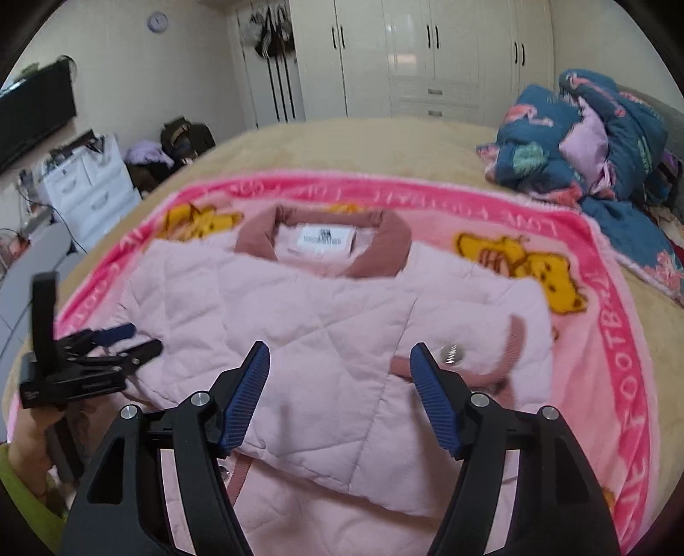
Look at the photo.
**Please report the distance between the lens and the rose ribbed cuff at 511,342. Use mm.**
roughly 163 mm

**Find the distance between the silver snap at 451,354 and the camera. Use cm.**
roughly 17.0 cm

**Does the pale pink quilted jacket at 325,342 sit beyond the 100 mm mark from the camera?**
yes

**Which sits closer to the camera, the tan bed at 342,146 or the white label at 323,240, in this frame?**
the white label

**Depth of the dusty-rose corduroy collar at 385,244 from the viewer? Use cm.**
roughly 31.6 cm

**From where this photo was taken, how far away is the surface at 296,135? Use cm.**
roughly 104.3 cm

